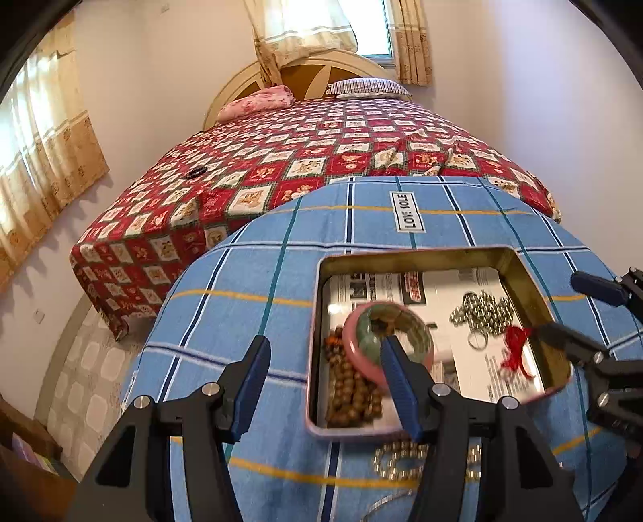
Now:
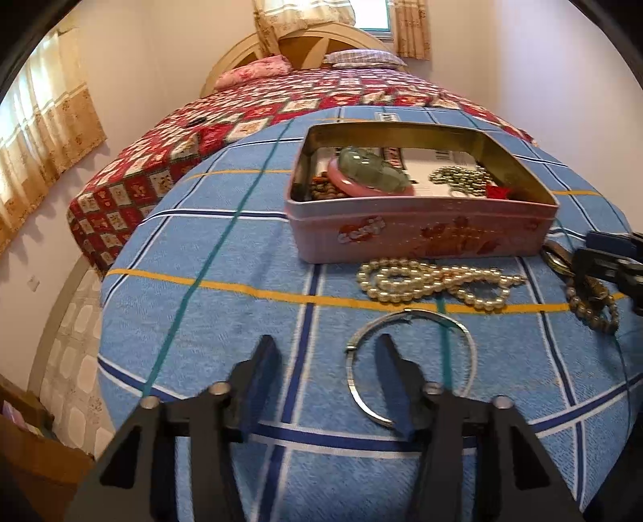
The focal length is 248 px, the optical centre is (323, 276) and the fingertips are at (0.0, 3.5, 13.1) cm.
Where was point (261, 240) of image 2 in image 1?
[279, 412]
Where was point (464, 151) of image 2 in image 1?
[488, 266]
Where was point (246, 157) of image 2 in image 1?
[251, 270]
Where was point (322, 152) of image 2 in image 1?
[335, 282]
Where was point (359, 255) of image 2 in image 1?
[373, 440]
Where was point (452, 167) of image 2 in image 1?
[474, 295]
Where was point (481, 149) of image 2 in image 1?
[506, 266]
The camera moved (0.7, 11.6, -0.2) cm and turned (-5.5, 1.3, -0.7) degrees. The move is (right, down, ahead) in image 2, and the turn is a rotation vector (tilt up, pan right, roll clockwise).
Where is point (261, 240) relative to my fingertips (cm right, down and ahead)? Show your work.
In image 1: (279, 412)
Lens distortion: too large to triangulate
Depth ≈ 17.9 cm
Right of the camera ≈ -4.6 cm
Down from the camera ≈ -2.7 cm
From the fingertips = (right, down, depth) - fingertips = (-4.6, -2.7, 17.9) - (0.0, 3.5, 13.1) = (-4.6, -6.2, 4.8) cm
Between the fingers? no
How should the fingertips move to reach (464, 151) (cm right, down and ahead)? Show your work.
In image 1: (488, 266)
Lens distortion: too large to triangulate
Depth ≈ 22.7 cm
Right of the camera ≈ 16.4 cm
Down from the camera ≈ -14.6 cm
From the fingertips = (right, down, depth) - fingertips = (16.4, -14.6, 22.7) - (0.0, 3.5, 13.1) = (16.4, -18.1, 9.6) cm
Between the fingers? no
